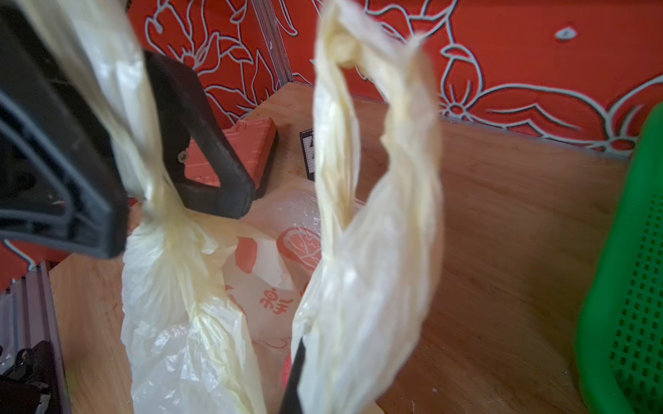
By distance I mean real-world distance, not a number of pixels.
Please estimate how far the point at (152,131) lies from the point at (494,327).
34.5 centimeters
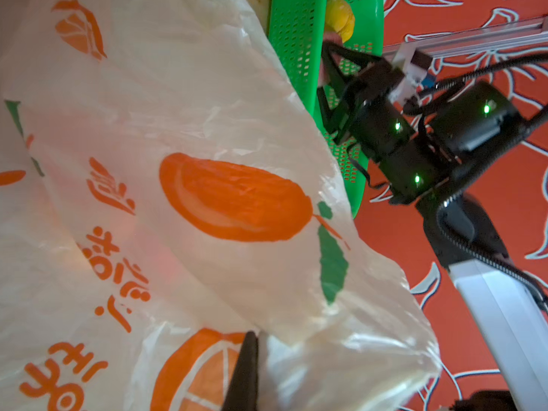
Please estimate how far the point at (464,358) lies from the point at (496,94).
61.1 centimeters
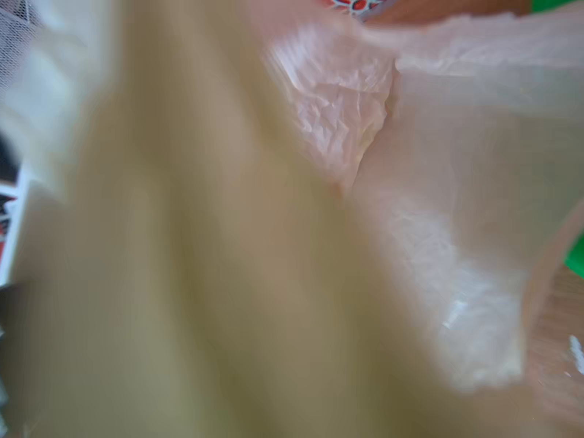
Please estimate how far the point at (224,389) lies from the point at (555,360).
26.8 centimeters
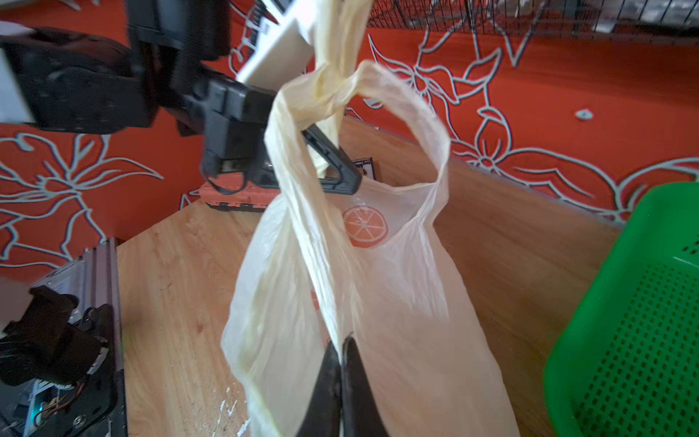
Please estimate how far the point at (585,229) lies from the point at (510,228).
10.7 centimeters
